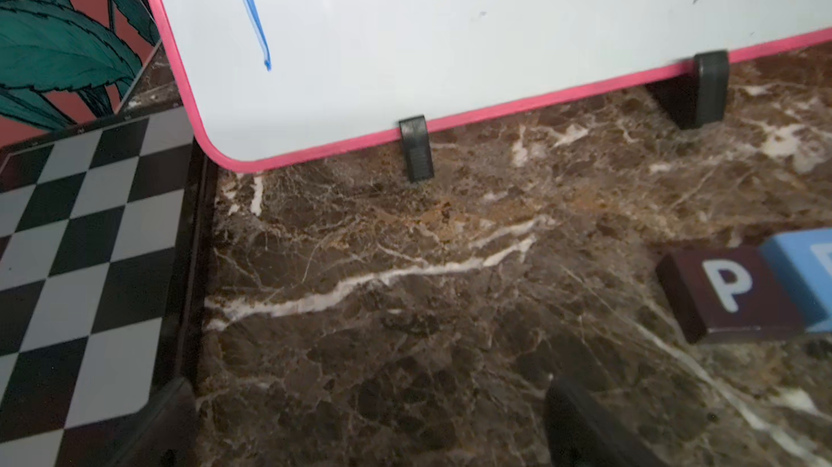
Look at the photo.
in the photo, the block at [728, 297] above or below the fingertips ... Above.
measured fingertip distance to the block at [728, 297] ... 134 millimetres.
